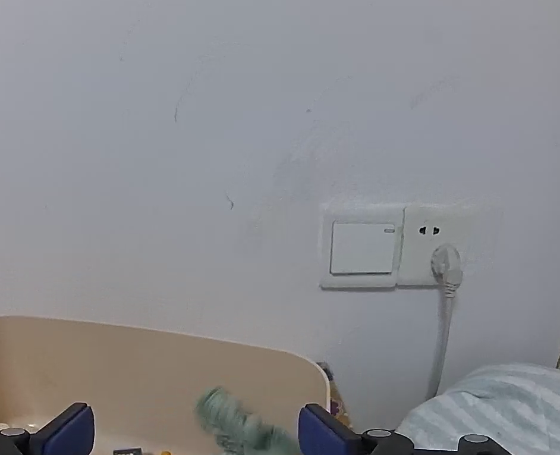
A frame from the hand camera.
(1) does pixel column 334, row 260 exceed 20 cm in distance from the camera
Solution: yes
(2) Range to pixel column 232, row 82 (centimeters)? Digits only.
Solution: 40.2
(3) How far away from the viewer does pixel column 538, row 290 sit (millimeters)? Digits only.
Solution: 524
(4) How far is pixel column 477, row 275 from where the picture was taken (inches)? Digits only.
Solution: 19.7
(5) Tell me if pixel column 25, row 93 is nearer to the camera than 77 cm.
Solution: yes
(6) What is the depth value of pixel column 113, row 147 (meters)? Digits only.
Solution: 0.398
